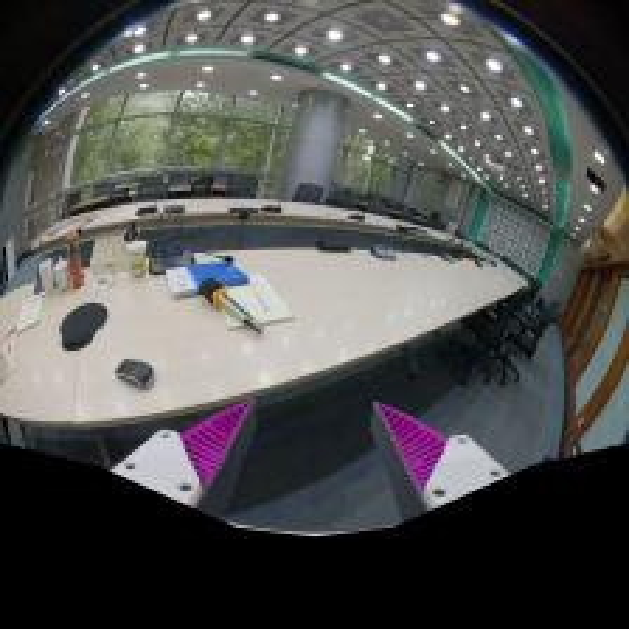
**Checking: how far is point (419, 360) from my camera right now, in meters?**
2.05

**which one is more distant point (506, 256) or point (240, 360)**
point (506, 256)

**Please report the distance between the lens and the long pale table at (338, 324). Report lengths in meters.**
0.81

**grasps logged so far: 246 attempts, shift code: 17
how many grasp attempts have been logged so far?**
246 attempts have been logged so far.

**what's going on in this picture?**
a gripper with two magenta-lined fingers is in front of a long pale table in a conference room, with a computer mouse, a microphone, papers and other small items on it.

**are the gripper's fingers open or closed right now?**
open, with nothing between them

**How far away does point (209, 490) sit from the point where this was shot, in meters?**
0.07

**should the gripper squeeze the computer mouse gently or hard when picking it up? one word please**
gently

